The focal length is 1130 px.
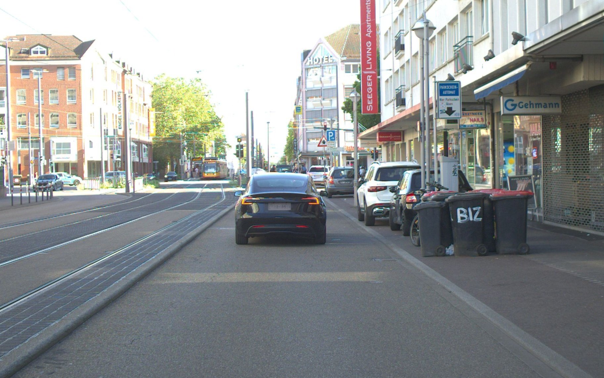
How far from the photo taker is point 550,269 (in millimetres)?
16199

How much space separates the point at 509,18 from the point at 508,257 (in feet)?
51.7

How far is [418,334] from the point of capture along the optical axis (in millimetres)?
10424

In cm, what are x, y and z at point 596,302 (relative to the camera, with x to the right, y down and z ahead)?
(321, 123, 1237)

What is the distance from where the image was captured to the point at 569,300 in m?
12.7

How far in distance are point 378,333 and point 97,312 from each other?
2949 mm

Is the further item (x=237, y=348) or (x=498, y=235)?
(x=498, y=235)

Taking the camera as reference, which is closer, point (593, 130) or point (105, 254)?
point (105, 254)

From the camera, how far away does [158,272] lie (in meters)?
16.6

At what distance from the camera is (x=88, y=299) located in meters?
12.5

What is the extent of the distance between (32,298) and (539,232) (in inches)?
526

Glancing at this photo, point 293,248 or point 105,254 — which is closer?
point 105,254

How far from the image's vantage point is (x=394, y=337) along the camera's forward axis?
10289mm

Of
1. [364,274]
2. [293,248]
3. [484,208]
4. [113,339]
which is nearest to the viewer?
[113,339]

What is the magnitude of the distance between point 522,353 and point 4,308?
17.8 ft

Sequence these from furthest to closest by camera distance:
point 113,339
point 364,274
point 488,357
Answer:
point 364,274 → point 113,339 → point 488,357

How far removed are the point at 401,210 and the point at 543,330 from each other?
16.6 m

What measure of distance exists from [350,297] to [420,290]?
3.74 feet

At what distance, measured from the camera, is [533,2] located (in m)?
29.8

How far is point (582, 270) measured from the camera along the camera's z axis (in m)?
15.9

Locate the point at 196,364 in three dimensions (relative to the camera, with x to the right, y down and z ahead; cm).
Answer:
(-82, 136, 883)

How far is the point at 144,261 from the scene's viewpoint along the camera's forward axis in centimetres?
1740

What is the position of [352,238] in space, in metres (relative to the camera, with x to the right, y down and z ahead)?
(1.08, 1.05, 24.40)
